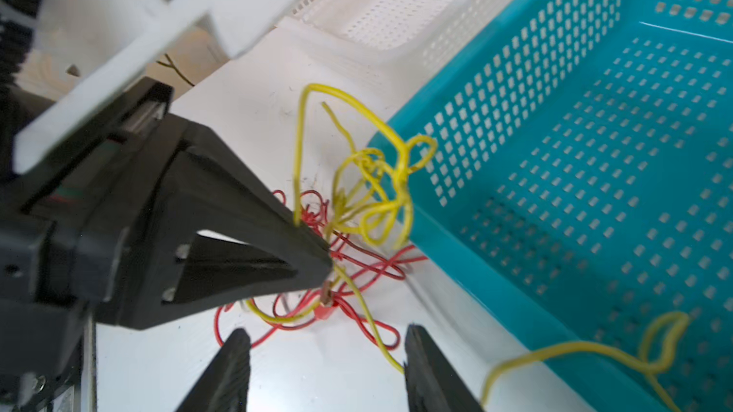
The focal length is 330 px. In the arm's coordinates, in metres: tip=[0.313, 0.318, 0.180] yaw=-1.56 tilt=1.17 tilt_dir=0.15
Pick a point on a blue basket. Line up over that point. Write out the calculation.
Blue basket: pixel (598, 193)
Going straight down, the gripper lands at: (402, 400)
Offset right in the image ≈ 0.167 m
Offset up in the image ≈ 0.115 m
Image right, in the arm's axes = (cos(yaw), sin(yaw)) = (cos(-1.56), sin(-1.56)) = (0.011, -1.000)
Image up, in the arm's axes = (-sin(yaw), cos(yaw)) = (1.000, 0.011)
Move = offset right * image right + offset up * image up = 0.167 * (0.011, -1.000) + 0.115 * (1.000, 0.011) = (0.117, -0.166) m
Target = tip + move = (0.313, 0.318) + (0.117, -0.166) = (0.430, 0.152) m
Distance to move = sqrt(0.117^2 + (-0.166)^2) = 0.203 m
Lined up before the move (within 0.02 m)? 0.203 >= 0.02, so no
